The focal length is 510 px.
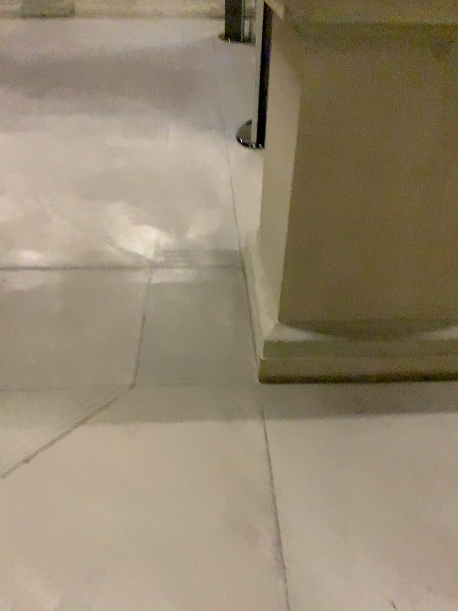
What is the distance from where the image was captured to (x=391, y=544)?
4.76ft

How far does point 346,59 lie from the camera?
4.45ft

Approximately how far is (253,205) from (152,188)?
0.70 m

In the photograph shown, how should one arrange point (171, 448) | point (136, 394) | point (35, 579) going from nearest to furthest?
point (35, 579)
point (171, 448)
point (136, 394)

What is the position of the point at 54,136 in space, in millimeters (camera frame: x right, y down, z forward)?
(-1490, -1401, 4359)

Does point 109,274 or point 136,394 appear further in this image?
point 109,274

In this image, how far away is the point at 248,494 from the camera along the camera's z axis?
158 cm

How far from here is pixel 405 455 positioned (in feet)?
5.61

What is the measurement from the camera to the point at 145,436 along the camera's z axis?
5.71 feet

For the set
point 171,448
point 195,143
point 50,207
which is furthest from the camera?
point 195,143

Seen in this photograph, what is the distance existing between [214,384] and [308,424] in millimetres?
398

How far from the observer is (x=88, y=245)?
279 cm

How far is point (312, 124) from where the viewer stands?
1445 millimetres

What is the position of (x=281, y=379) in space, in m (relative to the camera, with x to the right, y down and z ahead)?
(0.21, 0.31, 1.96)

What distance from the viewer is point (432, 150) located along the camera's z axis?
150cm

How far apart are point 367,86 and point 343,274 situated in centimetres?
62

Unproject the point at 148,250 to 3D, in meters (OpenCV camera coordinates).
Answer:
(-0.44, -0.26, 2.76)

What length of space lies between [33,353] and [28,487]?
2.06 feet

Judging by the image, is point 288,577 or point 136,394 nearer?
point 288,577

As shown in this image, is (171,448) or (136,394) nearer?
(171,448)

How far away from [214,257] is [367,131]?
4.52 ft

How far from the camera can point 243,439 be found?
175cm

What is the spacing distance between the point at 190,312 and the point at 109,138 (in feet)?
8.42
